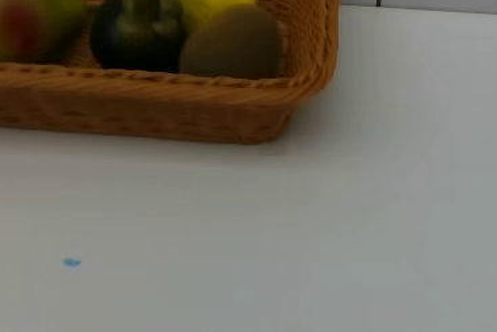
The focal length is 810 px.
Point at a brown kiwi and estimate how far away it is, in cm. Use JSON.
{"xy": [240, 44], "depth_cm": 55.7}
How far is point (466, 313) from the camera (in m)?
0.495
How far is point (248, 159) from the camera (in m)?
0.582
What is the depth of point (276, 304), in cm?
49.3
